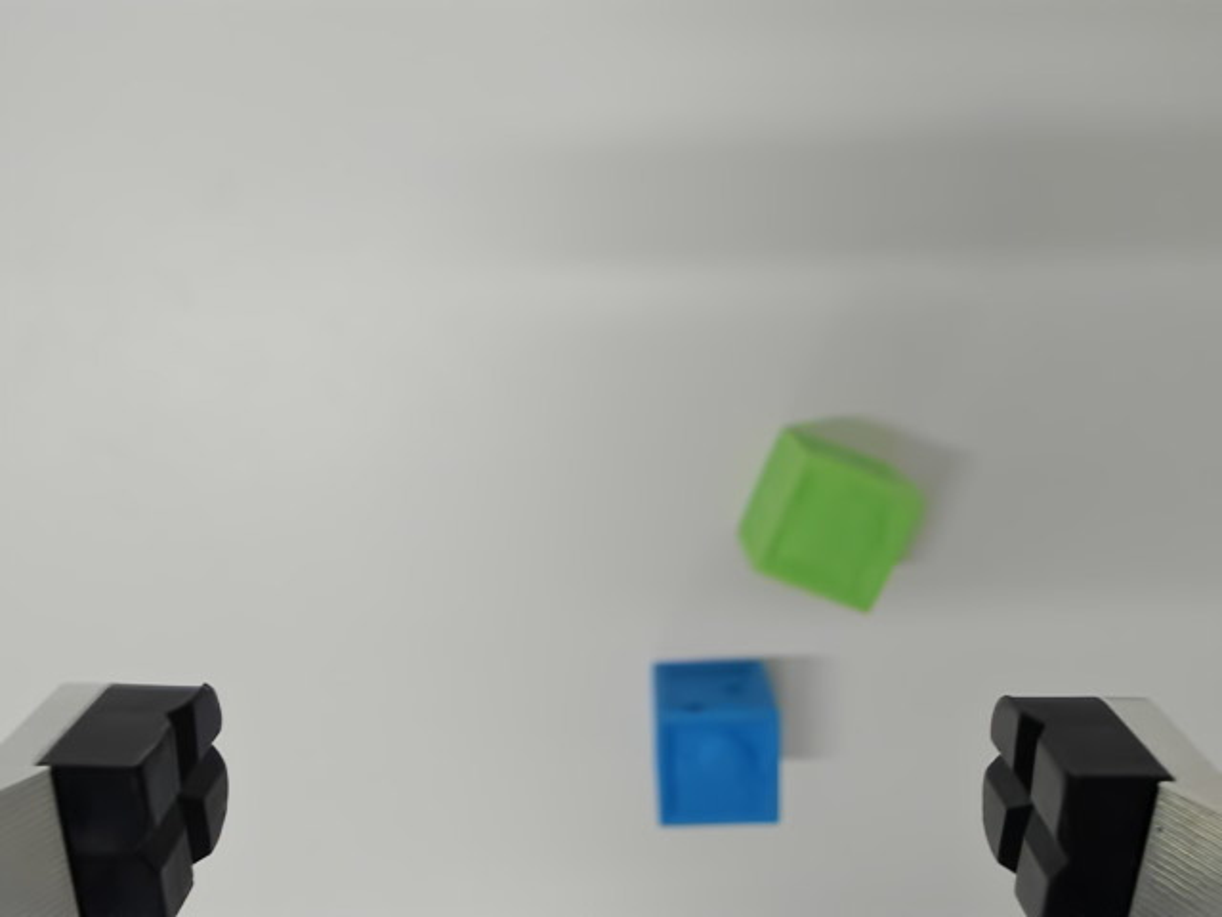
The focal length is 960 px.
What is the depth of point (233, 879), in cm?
49.3
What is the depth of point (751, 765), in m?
0.430
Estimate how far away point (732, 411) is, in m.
0.445
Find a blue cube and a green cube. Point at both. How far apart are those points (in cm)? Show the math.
Blue cube: pixel (716, 742), depth ≈ 42.7 cm
Green cube: pixel (829, 516), depth ≈ 40.5 cm
Gap across the image ≈ 11.0 cm
Depth gap = 42.7 - 40.5 = 2.2 cm
Distance = √(gap across the image² + depth gap²) = √(11.0² + 2.2²) = 11.2 cm
